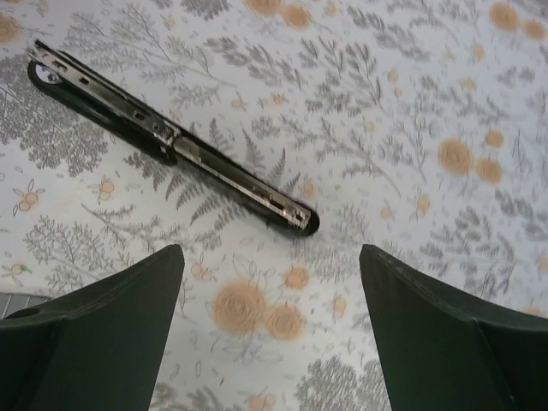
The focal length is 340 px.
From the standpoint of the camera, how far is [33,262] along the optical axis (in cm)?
26.8

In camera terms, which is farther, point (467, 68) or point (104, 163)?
point (467, 68)

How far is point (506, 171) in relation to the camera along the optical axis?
0.353 meters

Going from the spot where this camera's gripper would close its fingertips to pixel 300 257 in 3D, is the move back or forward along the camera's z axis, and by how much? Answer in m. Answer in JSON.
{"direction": "forward", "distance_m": 0.152}

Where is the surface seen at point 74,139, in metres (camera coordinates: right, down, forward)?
(-0.176, -0.062, 0.294)

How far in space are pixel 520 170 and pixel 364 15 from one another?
238 millimetres

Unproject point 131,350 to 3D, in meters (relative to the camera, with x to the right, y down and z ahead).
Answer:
(-0.041, 0.041, 0.096)

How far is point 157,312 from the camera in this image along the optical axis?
0.117m

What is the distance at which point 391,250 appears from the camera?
1.034 ft

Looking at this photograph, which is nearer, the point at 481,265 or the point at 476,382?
the point at 476,382

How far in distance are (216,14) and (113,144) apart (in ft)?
0.559

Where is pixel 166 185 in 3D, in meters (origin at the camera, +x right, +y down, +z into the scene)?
(-0.095, -0.021, 0.297)

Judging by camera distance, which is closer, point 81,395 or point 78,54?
point 81,395

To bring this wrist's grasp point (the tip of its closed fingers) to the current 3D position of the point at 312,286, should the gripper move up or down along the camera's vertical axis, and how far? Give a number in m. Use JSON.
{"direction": "down", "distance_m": 0.049}

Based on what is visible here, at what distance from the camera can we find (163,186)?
0.974 feet

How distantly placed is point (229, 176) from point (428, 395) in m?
0.226

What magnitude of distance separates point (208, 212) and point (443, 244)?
225mm

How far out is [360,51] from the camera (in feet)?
1.175

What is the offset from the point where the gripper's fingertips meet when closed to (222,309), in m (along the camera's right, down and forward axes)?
(-0.042, 0.065, 0.133)

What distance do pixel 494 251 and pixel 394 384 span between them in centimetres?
28.7

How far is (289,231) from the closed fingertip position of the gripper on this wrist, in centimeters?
15.3

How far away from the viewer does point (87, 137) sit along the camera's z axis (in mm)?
296

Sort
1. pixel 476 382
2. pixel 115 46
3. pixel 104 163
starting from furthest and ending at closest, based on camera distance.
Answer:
1. pixel 115 46
2. pixel 104 163
3. pixel 476 382

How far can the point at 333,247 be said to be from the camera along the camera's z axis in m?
0.308

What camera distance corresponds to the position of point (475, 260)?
0.326m

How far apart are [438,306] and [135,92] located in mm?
315

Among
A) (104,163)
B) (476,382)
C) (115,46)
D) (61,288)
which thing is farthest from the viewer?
(115,46)
